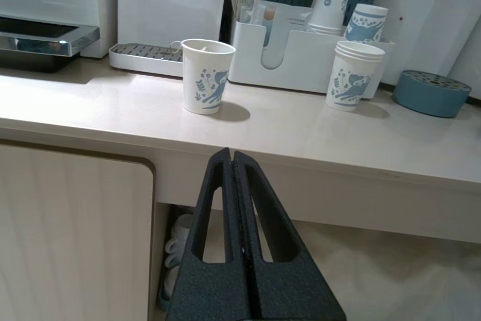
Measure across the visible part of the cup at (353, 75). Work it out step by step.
Physical span ≈ 11.4 cm
Opposite edges: (345, 110), (361, 43)
Span in the image = √((361 - 345)² + (110 - 43)²) = 69 px
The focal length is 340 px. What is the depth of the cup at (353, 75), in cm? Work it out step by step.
Distance = focal length × physical span / span in the image = 340 × 11.4 / 69 = 56.2 cm
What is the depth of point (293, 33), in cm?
56.2
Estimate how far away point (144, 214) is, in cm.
46.6
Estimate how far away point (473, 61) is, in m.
0.679
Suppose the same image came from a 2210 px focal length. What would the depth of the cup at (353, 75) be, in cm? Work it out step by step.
Distance = focal length × physical span / span in the image = 2210 × 11.4 / 69 = 365.1 cm
